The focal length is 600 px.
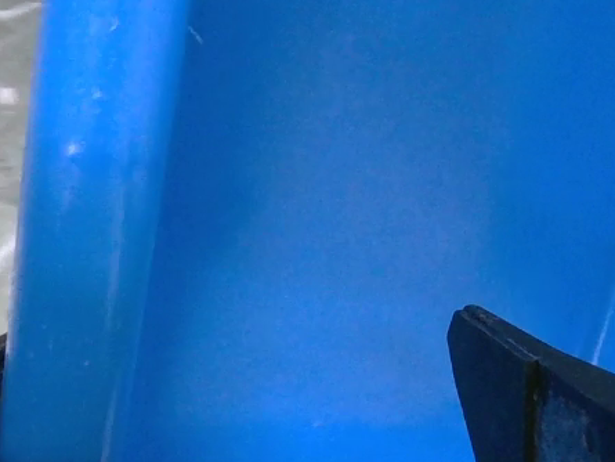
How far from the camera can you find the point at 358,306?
220 millimetres

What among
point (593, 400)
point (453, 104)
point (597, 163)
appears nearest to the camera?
point (593, 400)

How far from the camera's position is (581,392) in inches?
3.39

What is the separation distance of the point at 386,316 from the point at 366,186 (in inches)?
2.02

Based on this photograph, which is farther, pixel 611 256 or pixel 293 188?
pixel 611 256

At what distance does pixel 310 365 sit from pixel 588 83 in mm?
150

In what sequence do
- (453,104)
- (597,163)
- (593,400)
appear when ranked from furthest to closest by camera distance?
(597,163) > (453,104) > (593,400)

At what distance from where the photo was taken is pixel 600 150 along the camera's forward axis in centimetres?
24.2

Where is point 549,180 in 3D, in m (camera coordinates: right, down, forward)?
(0.095, -0.020, 0.238)

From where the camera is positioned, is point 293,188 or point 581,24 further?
point 581,24

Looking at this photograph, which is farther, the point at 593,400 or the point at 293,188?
the point at 293,188

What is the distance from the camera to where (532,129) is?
22.7cm

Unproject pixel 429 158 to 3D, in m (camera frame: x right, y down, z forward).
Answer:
(0.043, -0.026, 0.214)

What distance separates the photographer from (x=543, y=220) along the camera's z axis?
0.241 m

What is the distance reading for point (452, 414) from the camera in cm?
24.6

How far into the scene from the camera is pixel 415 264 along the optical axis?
0.223 metres

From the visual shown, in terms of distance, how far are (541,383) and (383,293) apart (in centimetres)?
12.7

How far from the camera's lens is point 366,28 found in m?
0.191

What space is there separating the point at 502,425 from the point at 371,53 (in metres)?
0.126

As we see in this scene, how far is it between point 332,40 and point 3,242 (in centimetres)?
12.4

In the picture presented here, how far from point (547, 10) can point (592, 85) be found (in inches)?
1.45

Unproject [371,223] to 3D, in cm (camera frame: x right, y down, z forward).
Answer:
(2.2, -0.3, 21.2)

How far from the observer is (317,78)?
0.190 meters
